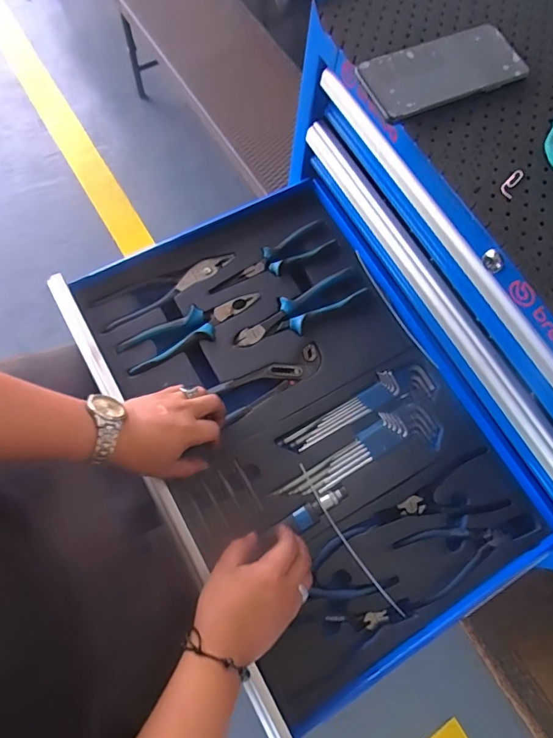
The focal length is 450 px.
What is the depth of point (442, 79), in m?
0.438
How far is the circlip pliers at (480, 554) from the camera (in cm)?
54.9
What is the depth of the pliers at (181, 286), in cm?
62.8
